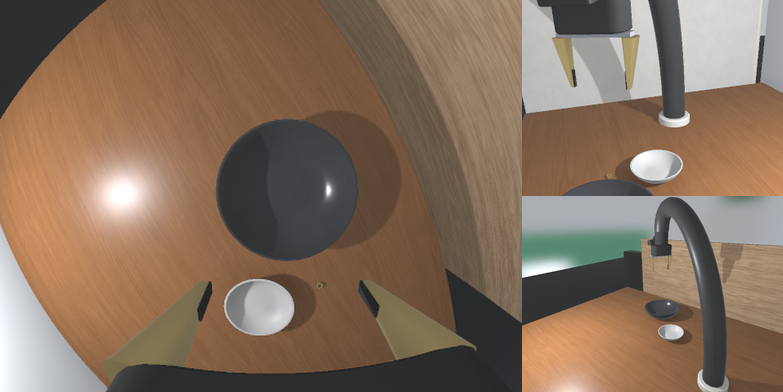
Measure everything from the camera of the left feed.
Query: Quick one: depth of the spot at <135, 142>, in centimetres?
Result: 36
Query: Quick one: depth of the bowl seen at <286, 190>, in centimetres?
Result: 36
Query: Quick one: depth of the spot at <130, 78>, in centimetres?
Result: 34
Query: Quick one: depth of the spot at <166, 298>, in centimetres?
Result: 40
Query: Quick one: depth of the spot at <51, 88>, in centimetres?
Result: 35
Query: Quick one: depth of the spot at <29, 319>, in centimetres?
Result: 37
